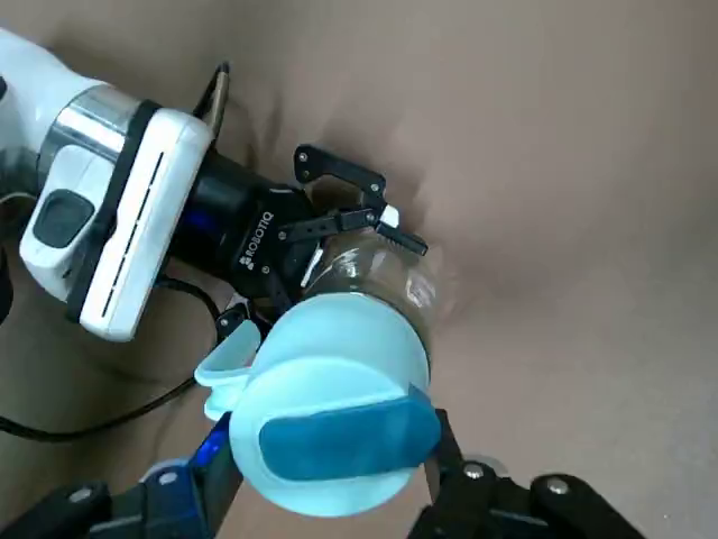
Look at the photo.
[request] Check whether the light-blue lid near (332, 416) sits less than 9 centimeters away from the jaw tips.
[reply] Yes
